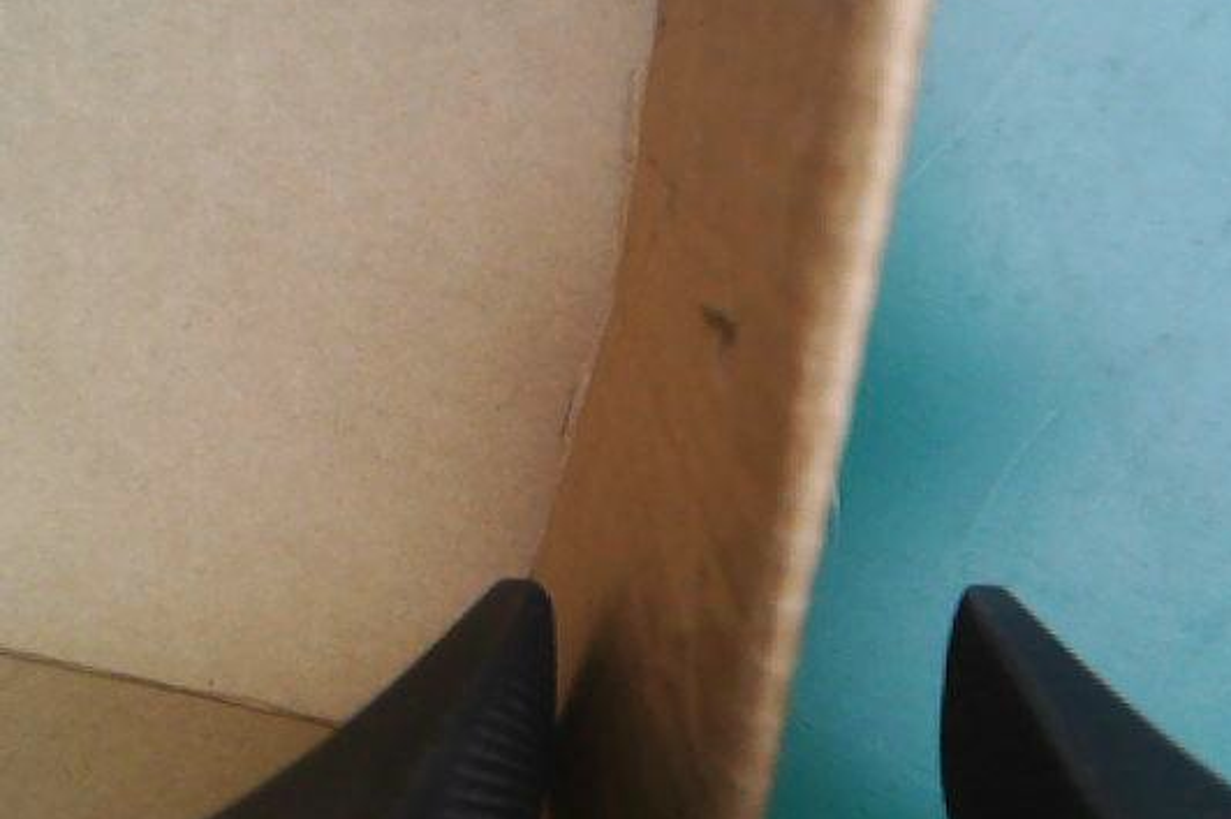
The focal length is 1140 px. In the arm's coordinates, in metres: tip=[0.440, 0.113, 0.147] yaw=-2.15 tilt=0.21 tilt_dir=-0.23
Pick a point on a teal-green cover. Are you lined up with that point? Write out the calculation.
Teal-green cover: at (1204, 327)
Spot straight below the gripper: (750, 665)
Offset right in the image ≈ 0.062 m
Offset up in the image ≈ 0.031 m
Image right, in the arm's axes = (cos(yaw), sin(yaw)) = (cos(-2.15), sin(-2.15)) = (-0.547, -0.837)
Image up, in the arm's axes = (-sin(yaw), cos(yaw)) = (0.837, -0.547)
Move = offset right · image right + offset up · image up = 0.062 · (-0.547, -0.837) + 0.031 · (0.837, -0.547) = (-0.008, -0.069) m
Target = tip + move = (0.440, 0.113) + (-0.008, -0.069) = (0.432, 0.044) m
Length of the move = √((-0.008)² + (-0.069)²) = 0.069 m
Lined up (within 0.02 m)? 0.069 ≥ 0.02, so no
